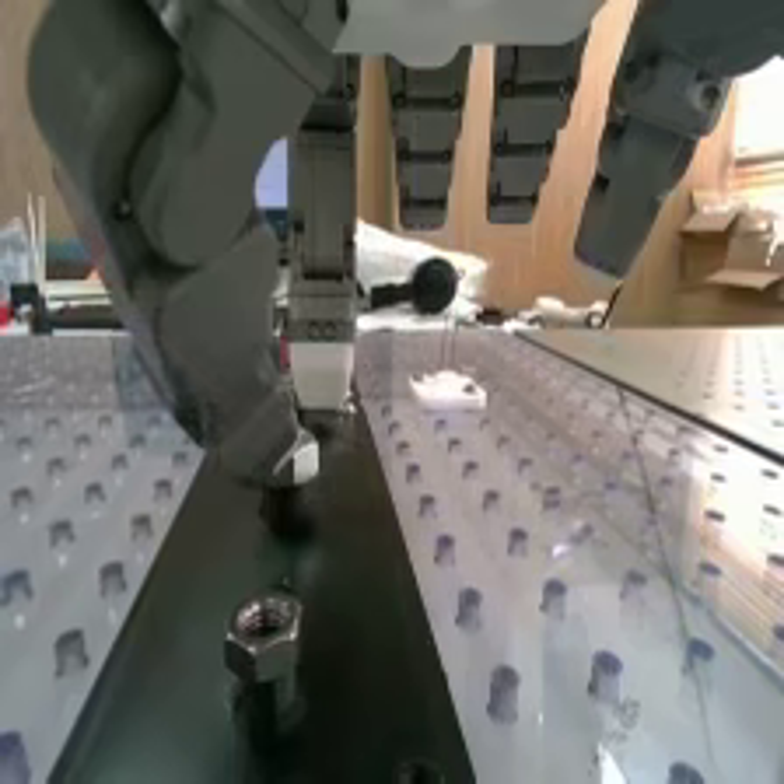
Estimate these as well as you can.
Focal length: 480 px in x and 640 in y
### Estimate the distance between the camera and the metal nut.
about 8.3 centimeters

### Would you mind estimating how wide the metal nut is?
about 1.3 centimeters

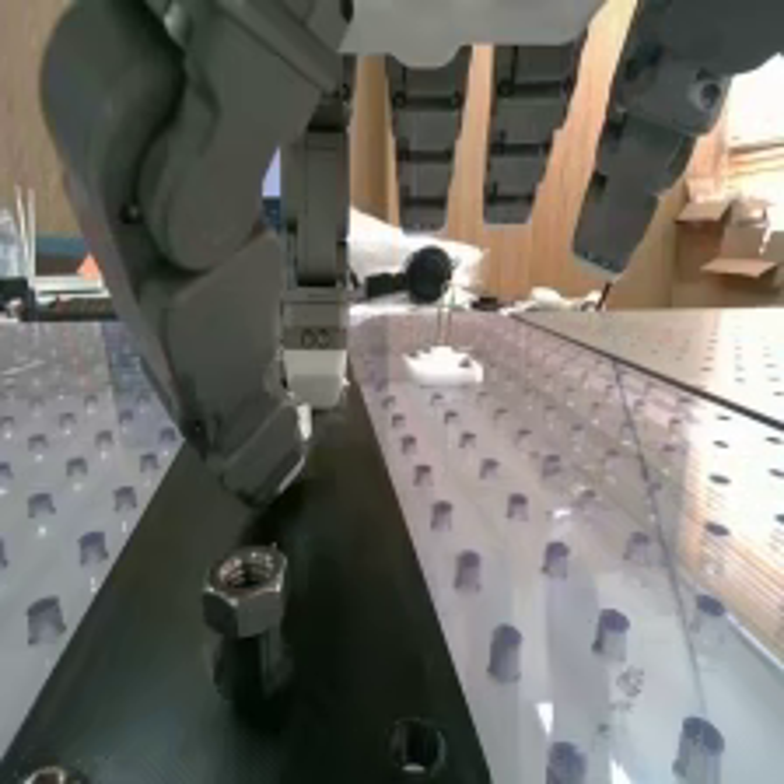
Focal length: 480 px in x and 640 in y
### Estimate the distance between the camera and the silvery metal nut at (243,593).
about 7.6 centimeters

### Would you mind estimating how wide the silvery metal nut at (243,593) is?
about 1.3 centimeters

